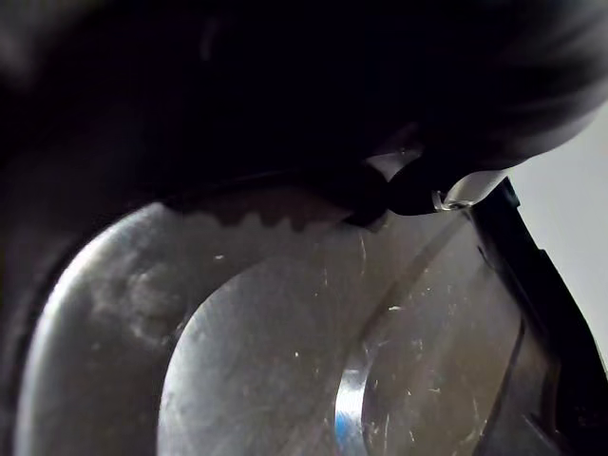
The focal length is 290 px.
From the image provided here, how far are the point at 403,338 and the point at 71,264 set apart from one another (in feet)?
0.52

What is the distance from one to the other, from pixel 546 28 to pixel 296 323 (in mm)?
125

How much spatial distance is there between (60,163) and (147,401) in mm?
103

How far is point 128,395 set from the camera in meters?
0.12

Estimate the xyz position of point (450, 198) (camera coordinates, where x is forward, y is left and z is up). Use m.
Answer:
(0.147, -0.073, 0.020)

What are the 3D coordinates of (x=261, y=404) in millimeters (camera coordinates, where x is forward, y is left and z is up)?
(116, 19, -67)

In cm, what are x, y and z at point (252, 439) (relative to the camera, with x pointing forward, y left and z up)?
(14.0, 2.8, -9.9)

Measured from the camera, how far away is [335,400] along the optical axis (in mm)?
122

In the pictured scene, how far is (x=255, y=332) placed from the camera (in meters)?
0.12

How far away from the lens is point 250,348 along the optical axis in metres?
0.12

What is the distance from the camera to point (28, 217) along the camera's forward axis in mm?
110

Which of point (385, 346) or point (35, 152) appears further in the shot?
point (385, 346)

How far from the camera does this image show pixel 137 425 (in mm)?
117

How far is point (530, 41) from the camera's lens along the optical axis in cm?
8.7

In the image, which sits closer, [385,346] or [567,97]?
[567,97]

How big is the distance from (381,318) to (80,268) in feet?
0.45

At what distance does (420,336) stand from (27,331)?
17.6cm

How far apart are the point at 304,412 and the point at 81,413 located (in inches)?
3.55

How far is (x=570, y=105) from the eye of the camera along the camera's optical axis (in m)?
0.10

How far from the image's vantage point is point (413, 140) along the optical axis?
155mm
